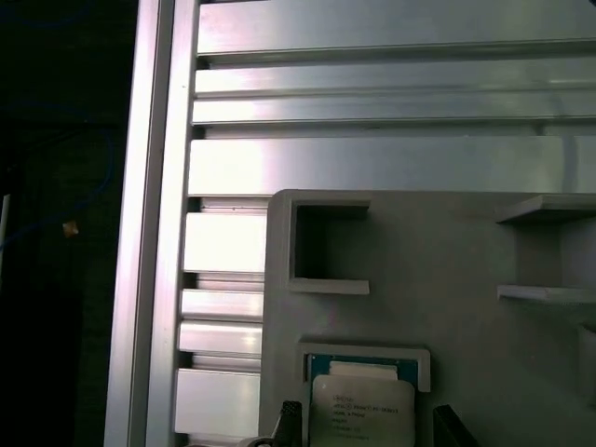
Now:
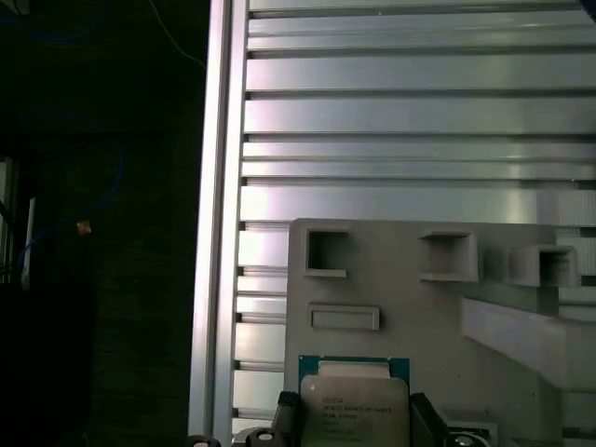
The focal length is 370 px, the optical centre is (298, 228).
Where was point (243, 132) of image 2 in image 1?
[196, 55]
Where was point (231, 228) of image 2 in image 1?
[174, 208]
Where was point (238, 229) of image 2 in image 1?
[186, 210]
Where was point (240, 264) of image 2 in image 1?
[188, 269]
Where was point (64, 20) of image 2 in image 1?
[55, 5]
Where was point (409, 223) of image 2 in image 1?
[479, 198]
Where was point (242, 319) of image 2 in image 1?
[191, 362]
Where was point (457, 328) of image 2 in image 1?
[576, 389]
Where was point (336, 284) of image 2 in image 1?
[350, 306]
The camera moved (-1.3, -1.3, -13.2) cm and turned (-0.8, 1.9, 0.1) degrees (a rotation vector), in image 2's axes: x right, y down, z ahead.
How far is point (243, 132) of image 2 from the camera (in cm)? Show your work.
Match in image 1: (196, 55)
Lens distortion: small
With the camera's turn undone = (196, 55) rotated by (0.8, -1.9, -0.1) degrees = (182, 47)
Parallax in y = 47 - 132 = -85 px
Pixels from centre = 47 - 228 = -181 px
Depth = (focal length · move down - pixels from centre · move ahead) / parallax = (370 · (-1.3) - (-181) · (-13.2)) / (-85) = (-481 - 2389.2) / (-85) = -2870.2 / (-85) = 33.8 cm
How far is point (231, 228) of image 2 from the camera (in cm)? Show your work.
Match in image 1: (174, 208)
Lens distortion: small
With the camera's turn undone = (174, 208) rotated by (0.8, -1.9, -0.1) degrees = (160, 203)
Parallax in x = 160 - 231 = -71 px
Pixels from centre = 160 - 298 = -138 px
Depth = (focal length · move right - pixels from centre · move ahead) / parallax = (370 · (-1.3) - (-138) · (-13.2)) / (-71) = (-481 - 1821.6) / (-71) = -2302.6 / (-71) = 32.4 cm
